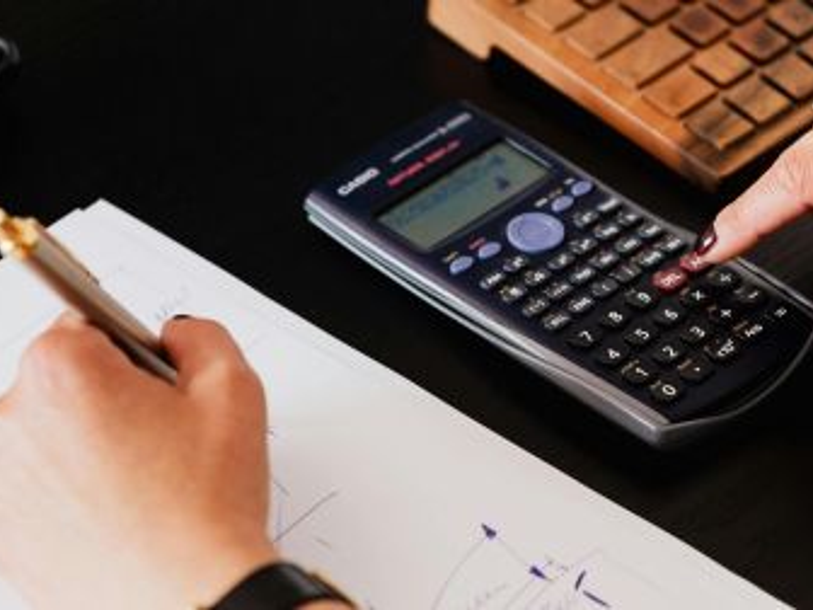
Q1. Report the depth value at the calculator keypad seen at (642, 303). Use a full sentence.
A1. From where the picture was taken, the calculator keypad seen at (642, 303) is about 0.814 m away.

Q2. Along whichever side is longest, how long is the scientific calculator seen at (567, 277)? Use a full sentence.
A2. The span of the scientific calculator seen at (567, 277) along its longest direction is 0.155 m.

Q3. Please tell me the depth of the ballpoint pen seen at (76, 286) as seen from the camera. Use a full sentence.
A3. In camera coordinates, the ballpoint pen seen at (76, 286) has a depth of 0.709 m.

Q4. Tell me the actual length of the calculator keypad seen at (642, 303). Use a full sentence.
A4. The overall length of the calculator keypad seen at (642, 303) works out to 0.105 m.

